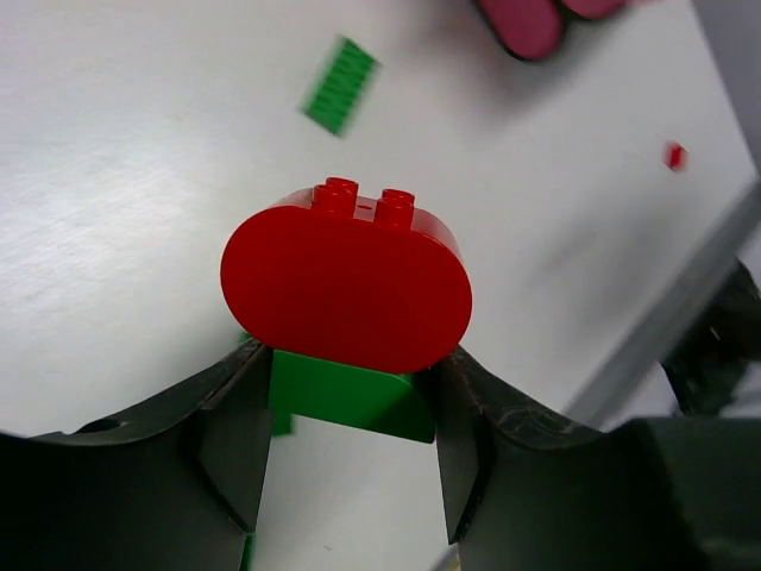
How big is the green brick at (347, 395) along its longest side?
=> 0.044 m
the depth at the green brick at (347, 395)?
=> 0.127 m
